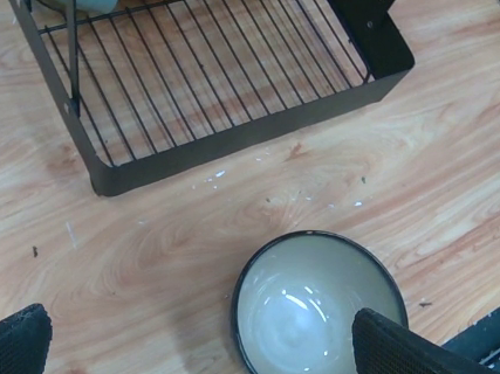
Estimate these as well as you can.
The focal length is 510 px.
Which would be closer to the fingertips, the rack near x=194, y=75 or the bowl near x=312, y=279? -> the bowl
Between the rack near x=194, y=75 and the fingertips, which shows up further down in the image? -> the fingertips
